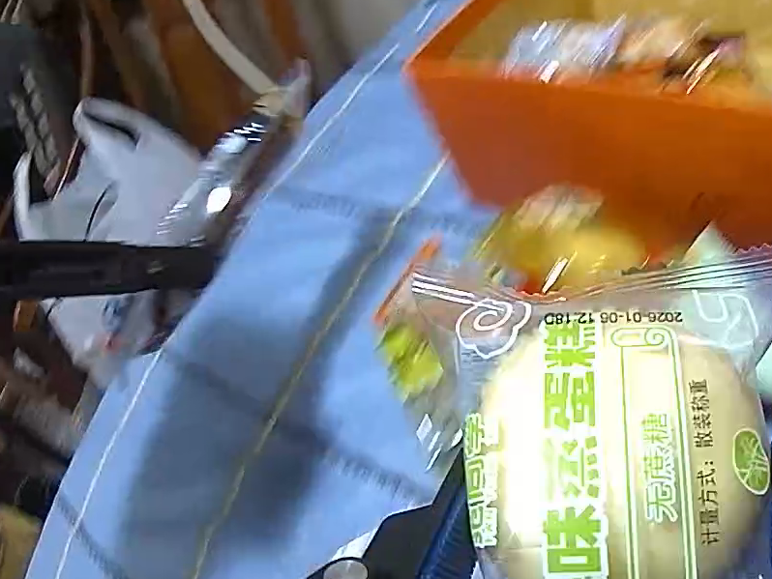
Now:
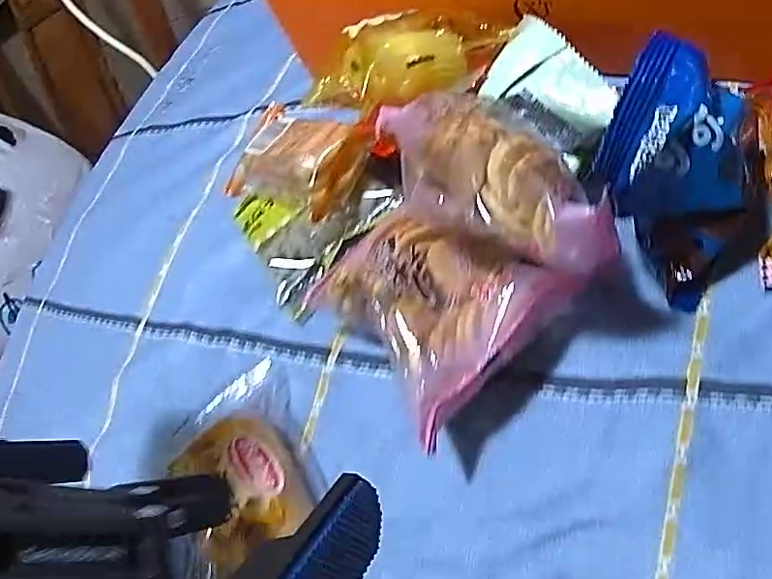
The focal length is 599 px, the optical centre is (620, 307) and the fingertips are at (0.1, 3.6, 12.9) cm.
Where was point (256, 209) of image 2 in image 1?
[406, 346]
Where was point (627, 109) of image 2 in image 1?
out of view
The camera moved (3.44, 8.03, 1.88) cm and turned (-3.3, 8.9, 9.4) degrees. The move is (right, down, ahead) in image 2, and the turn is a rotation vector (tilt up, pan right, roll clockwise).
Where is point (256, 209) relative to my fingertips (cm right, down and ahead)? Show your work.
Same point in image 1: (406, 346)
Lens distortion: too large to triangulate
Depth by eye: about 27.2 cm
Right of the camera: about -19.3 cm
Down from the camera: about -5.2 cm
Offset = (right, down, depth) - fingertips = (-19.3, -5.2, 27.2) - (0.1, 3.6, 12.9) = (-19.4, -8.8, 14.3) cm
Between the fingers? no
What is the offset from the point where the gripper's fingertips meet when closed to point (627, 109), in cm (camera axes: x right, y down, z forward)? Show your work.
Same point in image 1: out of view, so can't triangulate
Depth by eye: about 19.2 cm
Right of the camera: about 0.2 cm
Down from the camera: about -6.6 cm
Offset = (right, down, depth) - fingertips = (0.2, -6.6, 19.2) - (0.1, 3.6, 12.9) = (0.1, -10.2, 6.3) cm
Between the fingers? no
